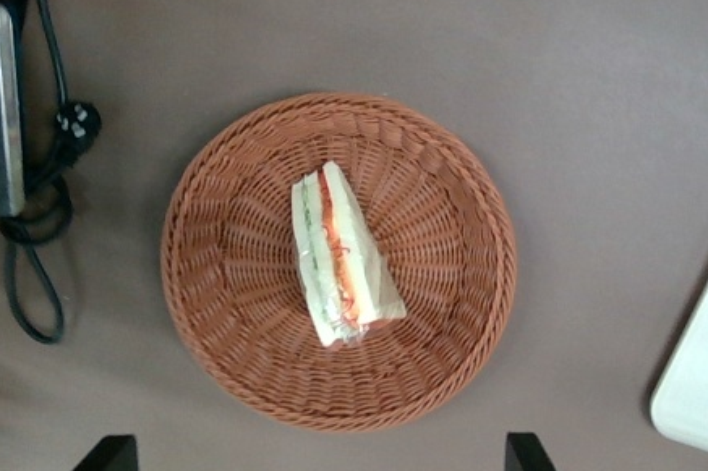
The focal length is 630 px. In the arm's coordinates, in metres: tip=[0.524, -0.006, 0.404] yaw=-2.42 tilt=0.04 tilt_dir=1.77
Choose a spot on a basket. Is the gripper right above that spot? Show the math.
Basket: at (428, 199)
Spot straight below the gripper: (396, 201)
Error right in the picture ≈ 0.028 m
Error up in the picture ≈ 0.001 m
Picture right, in the arm's axes = (cos(yaw), sin(yaw)) = (cos(-2.42), sin(-2.42)) = (-0.751, -0.661)
Picture up, in the arm's axes = (-sin(yaw), cos(yaw)) = (0.661, -0.751)
Move = error right · picture right + error up · picture up = 0.028 · (-0.751, -0.661) + 0.001 · (0.661, -0.751) = (-0.020, -0.019) m
Goal = tip + move = (0.524, -0.006) + (-0.020, -0.019) = (0.504, -0.025) m
Length of the move = √((-0.020)² + (-0.019)²) = 0.028 m
Lined up (within 0.02 m)? 0.028 ≥ 0.02, so no
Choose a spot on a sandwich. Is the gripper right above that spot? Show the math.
Sandwich: at (354, 298)
Spot straight below the gripper: (396, 201)
Error right in the picture ≈ -0.029 m
Error up in the picture ≈ -0.057 m
Picture right, in the arm's axes = (cos(yaw), sin(yaw)) = (cos(-2.42), sin(-2.42)) = (-0.751, -0.661)
Picture up, in the arm's axes = (-sin(yaw), cos(yaw)) = (0.661, -0.751)
Move = error right · picture right + error up · picture up = -0.029 · (-0.751, -0.661) + (-0.057) · (0.661, -0.751) = (-0.016, 0.062) m
Goal = tip + move = (0.524, -0.006) + (-0.016, 0.062) = (0.508, 0.056) m
Length of the move = √((-0.016)² + 0.062²) = 0.064 m
Lined up (within 0.02 m)? 0.064 ≥ 0.02, so no
